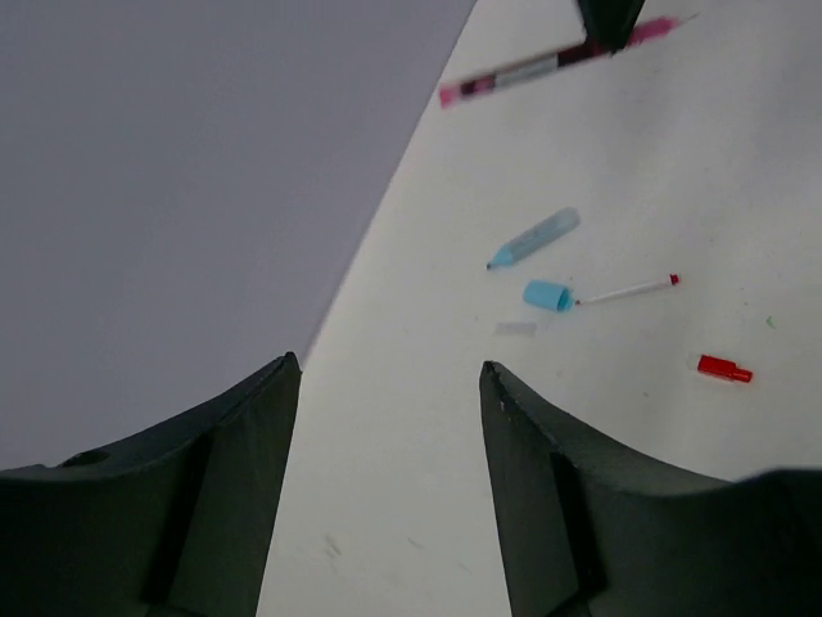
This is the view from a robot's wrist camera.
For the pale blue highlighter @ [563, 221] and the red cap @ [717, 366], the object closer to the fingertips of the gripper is the red cap.
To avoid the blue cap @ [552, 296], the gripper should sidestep left.
